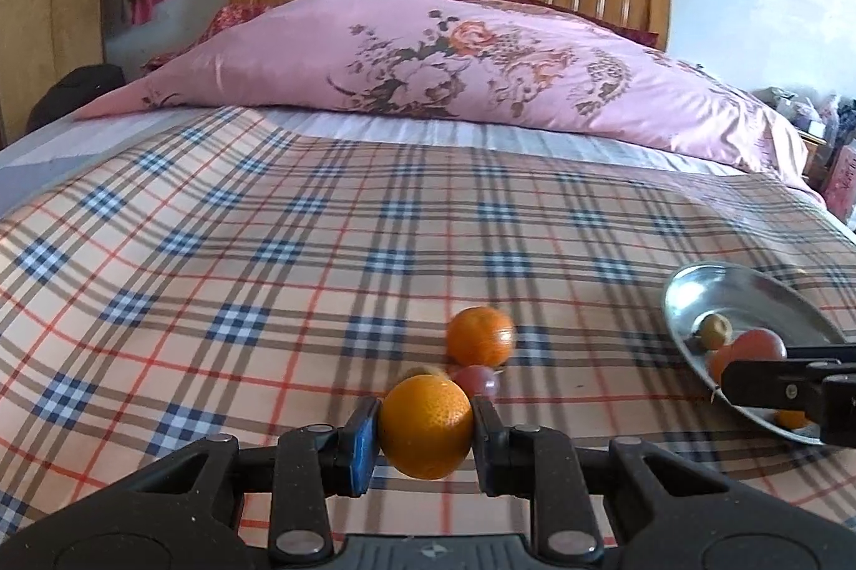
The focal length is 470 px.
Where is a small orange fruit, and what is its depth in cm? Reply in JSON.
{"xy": [424, 420], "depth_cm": 12.9}
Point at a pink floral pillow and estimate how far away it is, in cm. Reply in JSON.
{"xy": [344, 48], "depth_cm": 73.9}
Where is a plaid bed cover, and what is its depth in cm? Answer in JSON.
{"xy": [240, 276], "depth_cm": 35.3}
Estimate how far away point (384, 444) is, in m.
0.132
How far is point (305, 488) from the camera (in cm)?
7.5
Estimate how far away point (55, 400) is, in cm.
21.8
